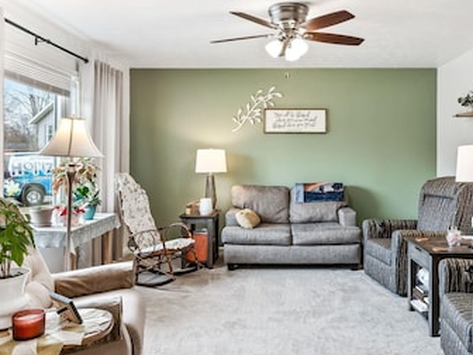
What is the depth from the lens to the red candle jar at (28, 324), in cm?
159.2
